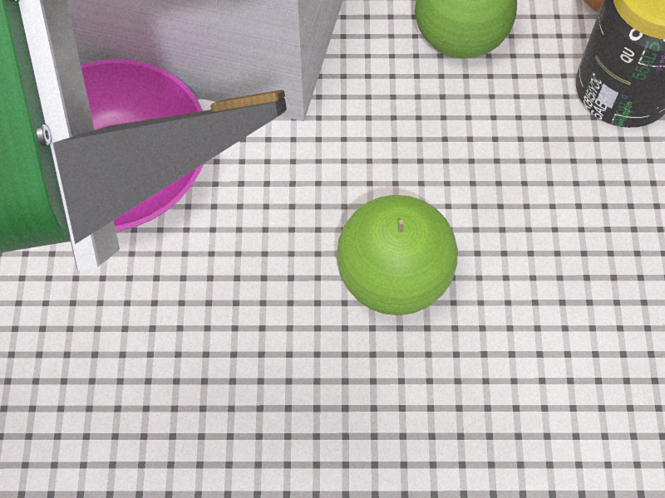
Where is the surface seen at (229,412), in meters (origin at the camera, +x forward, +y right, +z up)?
(0.574, -0.057, -0.091)

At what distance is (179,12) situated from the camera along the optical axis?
58.3 centimetres

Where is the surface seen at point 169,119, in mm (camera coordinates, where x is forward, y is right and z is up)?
(250, -40, 31)

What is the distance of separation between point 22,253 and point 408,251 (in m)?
0.235

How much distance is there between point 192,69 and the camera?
2.080 feet

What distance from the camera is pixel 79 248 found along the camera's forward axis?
10.02 inches

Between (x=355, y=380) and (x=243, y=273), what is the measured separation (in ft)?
0.305

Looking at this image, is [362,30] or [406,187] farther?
[362,30]

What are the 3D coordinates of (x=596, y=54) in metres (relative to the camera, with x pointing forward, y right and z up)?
(0.612, 0.156, 0.116)

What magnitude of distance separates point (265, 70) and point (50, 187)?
14.97 inches

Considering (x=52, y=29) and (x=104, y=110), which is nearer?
(x=52, y=29)

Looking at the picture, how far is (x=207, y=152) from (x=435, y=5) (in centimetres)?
41.9

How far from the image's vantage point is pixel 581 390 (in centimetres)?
57.9

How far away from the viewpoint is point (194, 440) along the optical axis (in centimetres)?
56.8

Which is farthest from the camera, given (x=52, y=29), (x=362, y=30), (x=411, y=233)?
(x=362, y=30)

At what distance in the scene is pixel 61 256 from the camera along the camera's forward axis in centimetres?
61.5

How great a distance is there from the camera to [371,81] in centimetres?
66.8

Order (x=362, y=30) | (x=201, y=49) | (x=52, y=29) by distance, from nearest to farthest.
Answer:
(x=52, y=29), (x=201, y=49), (x=362, y=30)

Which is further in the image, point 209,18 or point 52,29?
point 209,18

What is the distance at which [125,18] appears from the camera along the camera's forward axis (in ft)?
1.980

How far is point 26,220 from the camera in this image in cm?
24.7

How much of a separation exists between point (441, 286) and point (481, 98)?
0.517ft

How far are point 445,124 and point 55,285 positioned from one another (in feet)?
0.850
